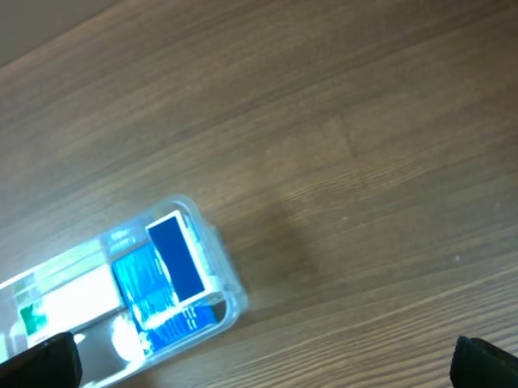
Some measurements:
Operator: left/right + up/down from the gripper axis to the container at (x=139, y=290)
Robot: 0.148 m to the left, 0.181 m down.
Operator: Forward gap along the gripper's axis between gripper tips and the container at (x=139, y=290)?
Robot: 0.271 m.
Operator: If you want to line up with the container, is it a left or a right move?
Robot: Left.
